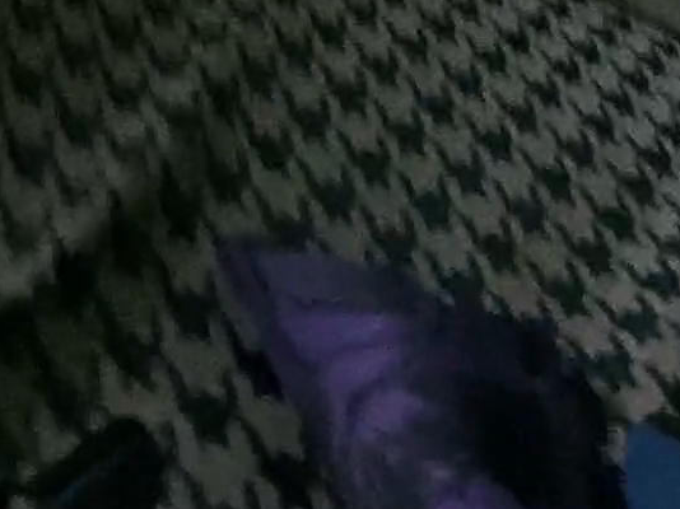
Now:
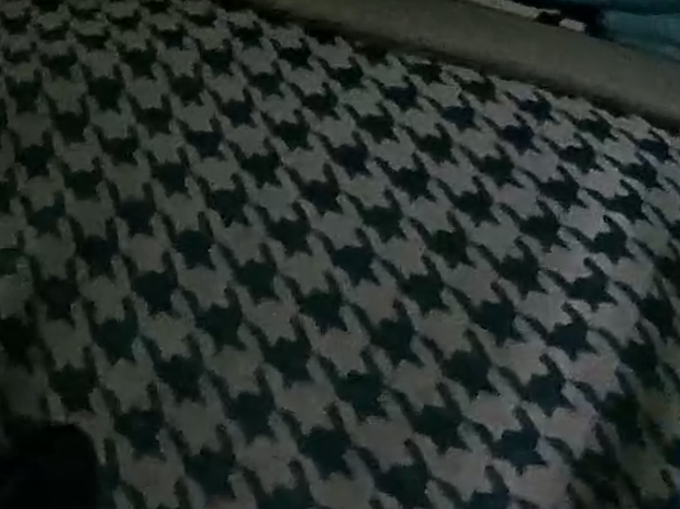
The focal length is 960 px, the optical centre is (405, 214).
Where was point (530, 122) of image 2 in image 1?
[657, 56]
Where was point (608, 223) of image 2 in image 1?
out of view
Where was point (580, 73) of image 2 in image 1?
out of view
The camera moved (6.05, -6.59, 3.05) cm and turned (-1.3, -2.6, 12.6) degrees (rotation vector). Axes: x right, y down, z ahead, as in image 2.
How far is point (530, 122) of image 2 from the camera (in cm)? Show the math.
Same point in image 1: (657, 56)
Lens distortion: too large to triangulate
Estimated depth ~ 36.1 cm
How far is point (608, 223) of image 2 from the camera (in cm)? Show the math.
Same point in image 1: out of view, so can't triangulate
Estimated depth ~ 31.8 cm
